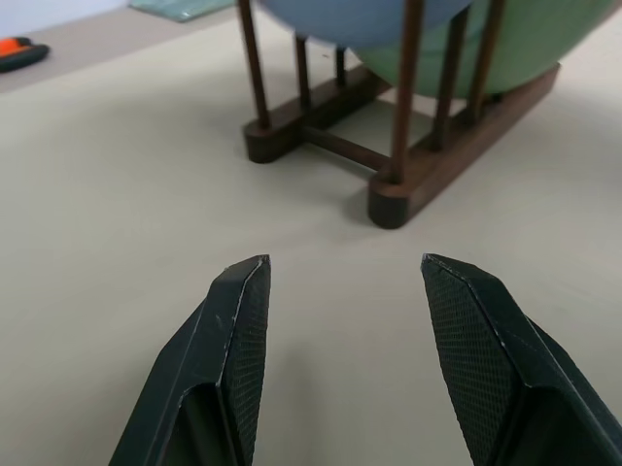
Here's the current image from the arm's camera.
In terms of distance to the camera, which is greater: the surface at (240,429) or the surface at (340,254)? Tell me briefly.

I think the surface at (340,254).

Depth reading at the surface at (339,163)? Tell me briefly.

Around 23.2 cm.

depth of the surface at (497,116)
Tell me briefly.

It's about 23.3 cm away.

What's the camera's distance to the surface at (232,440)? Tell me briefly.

It's 6.3 cm away.

